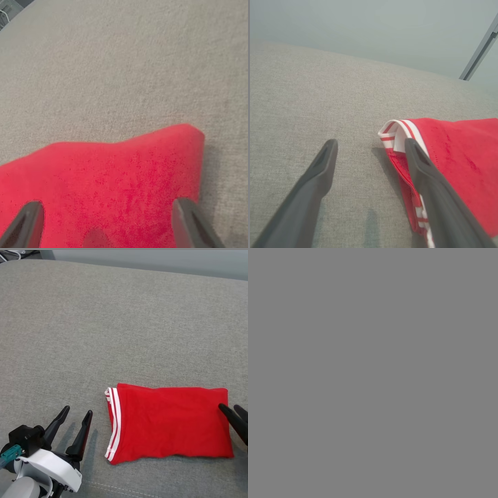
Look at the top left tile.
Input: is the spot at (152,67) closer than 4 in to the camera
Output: No
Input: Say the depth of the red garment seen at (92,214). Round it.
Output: 5 in
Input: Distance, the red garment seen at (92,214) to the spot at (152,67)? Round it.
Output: 5 in
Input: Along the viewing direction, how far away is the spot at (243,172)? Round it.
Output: 5 in
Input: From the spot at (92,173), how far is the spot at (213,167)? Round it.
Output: 2 in
